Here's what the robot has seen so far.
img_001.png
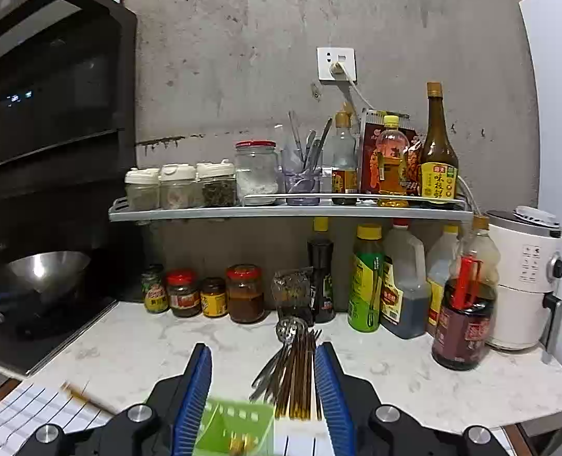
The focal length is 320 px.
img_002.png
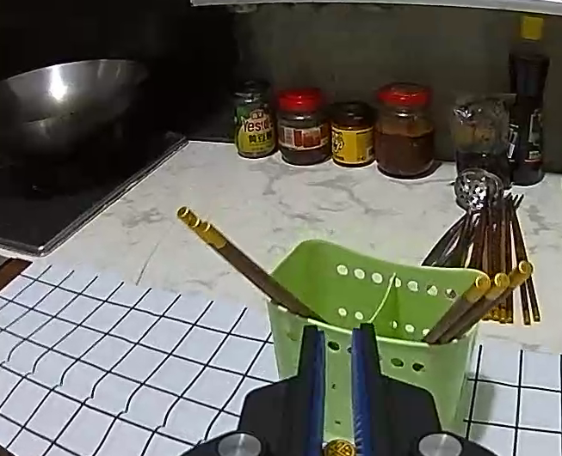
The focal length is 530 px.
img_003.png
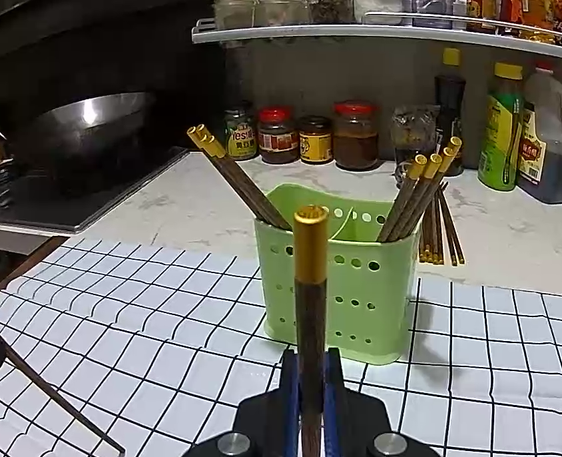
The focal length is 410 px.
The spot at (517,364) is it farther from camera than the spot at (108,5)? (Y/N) N.
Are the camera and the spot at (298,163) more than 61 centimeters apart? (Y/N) Y.
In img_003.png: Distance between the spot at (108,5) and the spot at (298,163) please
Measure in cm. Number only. 62.1
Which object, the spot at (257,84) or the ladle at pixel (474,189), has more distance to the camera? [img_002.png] spot at (257,84)
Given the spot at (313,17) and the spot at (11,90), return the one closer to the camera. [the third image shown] spot at (313,17)
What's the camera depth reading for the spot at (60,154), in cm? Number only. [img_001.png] 75.1
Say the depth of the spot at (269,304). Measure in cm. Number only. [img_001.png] 81.2
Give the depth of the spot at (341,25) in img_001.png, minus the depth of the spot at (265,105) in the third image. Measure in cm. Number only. -22.5
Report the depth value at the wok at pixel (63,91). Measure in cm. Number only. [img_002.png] 94.0
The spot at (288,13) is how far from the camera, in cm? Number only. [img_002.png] 80.7
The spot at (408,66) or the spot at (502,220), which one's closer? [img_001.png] spot at (502,220)
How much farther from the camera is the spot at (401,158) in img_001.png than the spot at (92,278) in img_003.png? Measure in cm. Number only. 9.0
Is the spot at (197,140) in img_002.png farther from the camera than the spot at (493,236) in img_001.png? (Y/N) Y.
